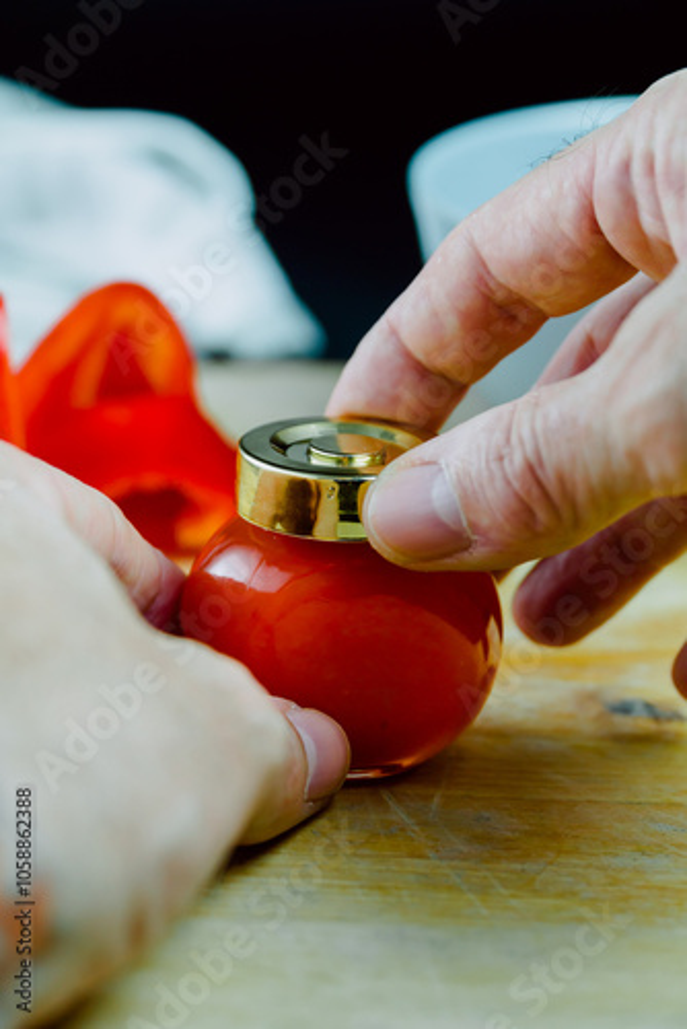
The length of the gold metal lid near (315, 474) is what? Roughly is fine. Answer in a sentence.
Based on the photo, the length of the gold metal lid near (315, 474) is estimated at 4 cm.

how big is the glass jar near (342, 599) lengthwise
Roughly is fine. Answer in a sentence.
The object referred to as the glass jar near (342, 599) is roughly 7 cm long.

